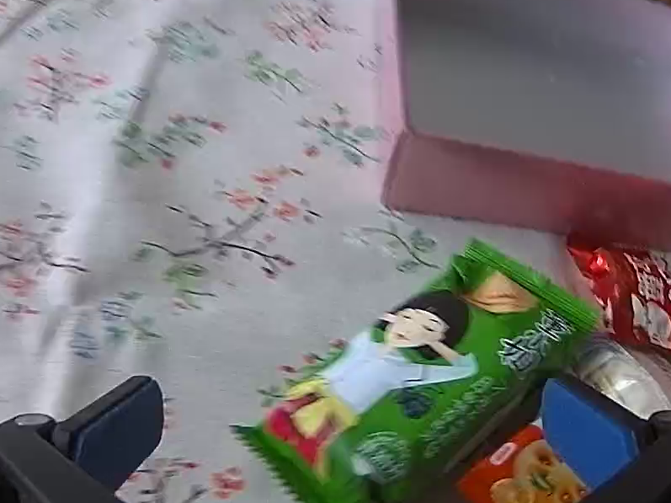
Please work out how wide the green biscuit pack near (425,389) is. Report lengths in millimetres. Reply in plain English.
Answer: The green biscuit pack near (425,389) is roughly 51 mm across.
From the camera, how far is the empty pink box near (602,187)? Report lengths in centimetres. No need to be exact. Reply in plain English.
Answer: From where the picture was taken, the empty pink box near (602,187) is about 26 cm away.
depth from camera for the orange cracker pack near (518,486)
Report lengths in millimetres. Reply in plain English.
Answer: The camera sees the orange cracker pack near (518,486) at a depth of 163 mm.
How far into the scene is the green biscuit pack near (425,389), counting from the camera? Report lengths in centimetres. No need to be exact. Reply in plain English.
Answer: From where the picture was taken, the green biscuit pack near (425,389) is about 17 cm away.
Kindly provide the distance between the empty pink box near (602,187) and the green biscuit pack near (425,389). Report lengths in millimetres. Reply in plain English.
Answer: The estimated distance from the green biscuit pack near (425,389) to the empty pink box near (602,187) is 137 mm.
